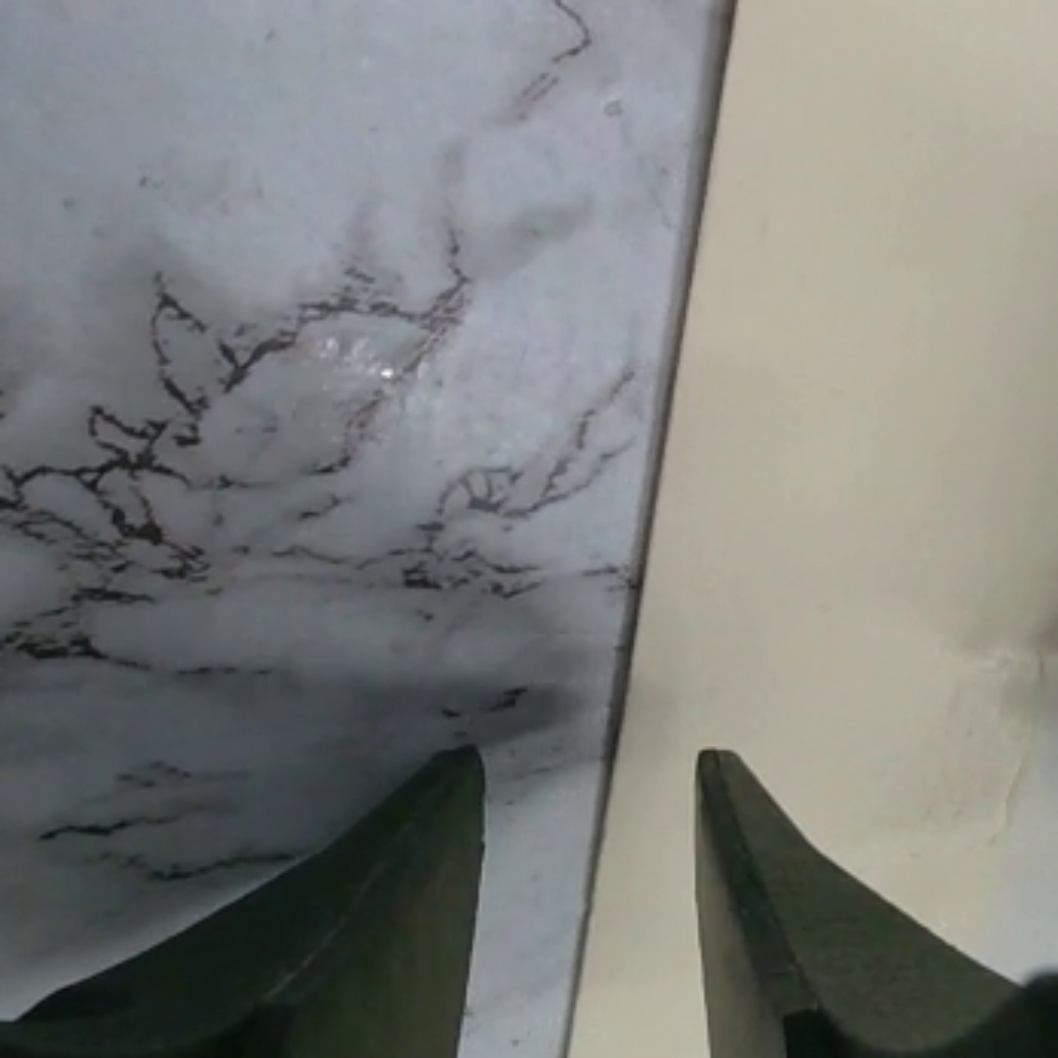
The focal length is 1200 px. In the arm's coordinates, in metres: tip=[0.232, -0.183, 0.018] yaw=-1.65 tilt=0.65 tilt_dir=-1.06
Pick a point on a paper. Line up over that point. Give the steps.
Paper: pixel (1035, 275)
Going straight down, the gripper lands at: (540, 734)
Offset right in the image ≈ 0.075 m
Offset up in the image ≈ 0.051 m
Image right, in the arm's axes = (cos(yaw), sin(yaw)) = (cos(-1.65), sin(-1.65)) = (-0.079, -0.997)
Image up, in the arm's axes = (-sin(yaw), cos(yaw)) = (0.997, -0.079)
Move = offset right * image right + offset up * image up = 0.075 * (-0.079, -0.997) + 0.051 * (0.997, -0.079) = (0.045, -0.079) m
Goal = tip + move = (0.232, -0.183) + (0.045, -0.079) = (0.277, -0.262) m
Length of the move = sqrt(0.045^2 + (-0.079)^2) = 0.091 m
Lined up already (within 0.02 m)? 0.091 >= 0.02, so no
